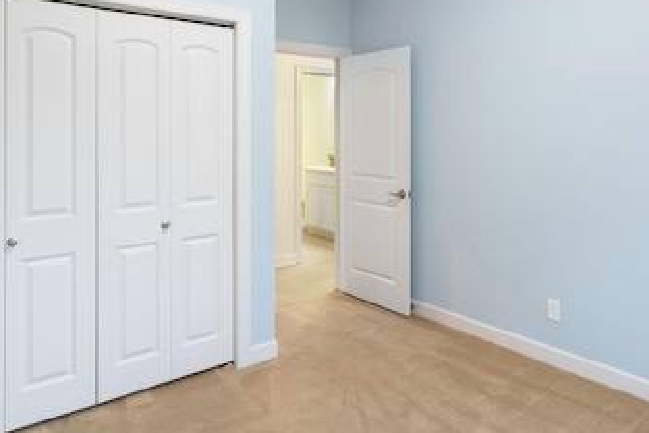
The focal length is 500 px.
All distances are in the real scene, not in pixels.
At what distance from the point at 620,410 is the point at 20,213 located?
312 cm

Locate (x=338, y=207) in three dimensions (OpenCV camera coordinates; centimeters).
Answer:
(15, -11, 450)

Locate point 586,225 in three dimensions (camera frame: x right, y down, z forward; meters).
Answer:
(1.56, 0.04, 2.89)

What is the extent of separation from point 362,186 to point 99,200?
7.18 feet

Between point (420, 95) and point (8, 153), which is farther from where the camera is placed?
point (420, 95)

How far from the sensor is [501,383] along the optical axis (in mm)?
2965

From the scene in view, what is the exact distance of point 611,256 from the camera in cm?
280

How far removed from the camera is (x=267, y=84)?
10.0 feet

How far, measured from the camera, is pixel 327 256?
20.0ft

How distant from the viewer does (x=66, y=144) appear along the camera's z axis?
2526mm

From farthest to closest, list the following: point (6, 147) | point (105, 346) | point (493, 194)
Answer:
point (493, 194) → point (105, 346) → point (6, 147)

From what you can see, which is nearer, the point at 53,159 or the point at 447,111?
the point at 53,159

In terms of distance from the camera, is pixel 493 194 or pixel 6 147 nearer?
pixel 6 147

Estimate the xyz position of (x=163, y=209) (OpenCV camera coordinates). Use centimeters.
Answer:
(-88, -6, 287)

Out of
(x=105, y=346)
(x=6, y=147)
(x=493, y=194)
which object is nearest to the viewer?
(x=6, y=147)

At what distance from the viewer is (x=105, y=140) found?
262cm

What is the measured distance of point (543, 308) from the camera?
3.19 metres

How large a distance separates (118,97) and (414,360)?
233 centimetres

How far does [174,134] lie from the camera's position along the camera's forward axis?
2.84 meters

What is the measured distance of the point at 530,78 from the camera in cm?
304

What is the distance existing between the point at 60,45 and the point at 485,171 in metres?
2.66

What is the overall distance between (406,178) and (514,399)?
1.71 m

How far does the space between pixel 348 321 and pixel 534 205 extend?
5.36 ft
